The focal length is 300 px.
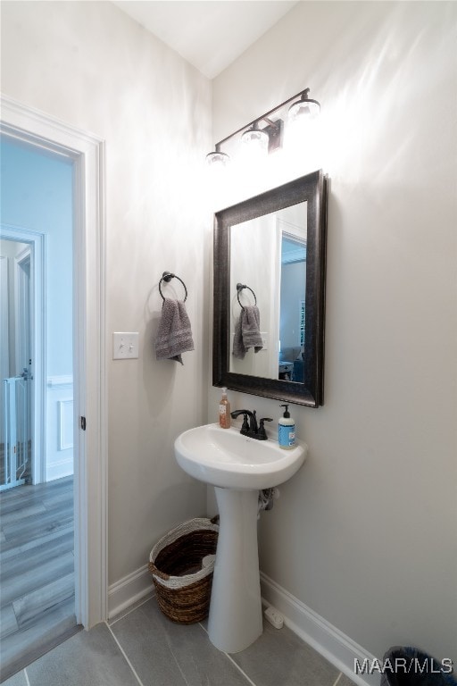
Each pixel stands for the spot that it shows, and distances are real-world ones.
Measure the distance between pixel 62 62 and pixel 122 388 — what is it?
4.36 feet

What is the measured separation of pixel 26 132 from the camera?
1.09 meters

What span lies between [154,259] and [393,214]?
1.03 m

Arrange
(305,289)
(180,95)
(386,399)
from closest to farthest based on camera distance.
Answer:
1. (386,399)
2. (305,289)
3. (180,95)

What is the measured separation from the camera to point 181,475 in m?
1.65

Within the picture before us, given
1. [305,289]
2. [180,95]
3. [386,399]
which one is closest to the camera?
[386,399]

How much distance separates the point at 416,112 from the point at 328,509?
56.6 inches

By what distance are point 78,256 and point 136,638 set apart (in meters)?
1.63

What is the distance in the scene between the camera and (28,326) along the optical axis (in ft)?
8.81

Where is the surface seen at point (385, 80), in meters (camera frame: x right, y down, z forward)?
(0.54, -0.90, 1.02)

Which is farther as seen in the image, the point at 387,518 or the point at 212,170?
the point at 212,170

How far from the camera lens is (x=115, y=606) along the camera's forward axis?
1.38m

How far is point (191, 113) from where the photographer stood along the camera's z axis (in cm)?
161

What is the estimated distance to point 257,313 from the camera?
1.48 metres

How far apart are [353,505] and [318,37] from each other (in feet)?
6.08

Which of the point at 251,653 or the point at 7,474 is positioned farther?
the point at 7,474

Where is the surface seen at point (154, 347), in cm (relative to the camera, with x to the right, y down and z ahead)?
(-37, 2, 148)

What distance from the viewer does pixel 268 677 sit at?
1122 mm

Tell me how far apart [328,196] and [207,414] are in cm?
127

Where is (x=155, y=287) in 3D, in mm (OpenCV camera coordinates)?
(-361, -277, 1481)

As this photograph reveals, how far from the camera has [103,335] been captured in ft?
4.22

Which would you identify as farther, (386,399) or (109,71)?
(109,71)

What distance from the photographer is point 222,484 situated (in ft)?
3.50
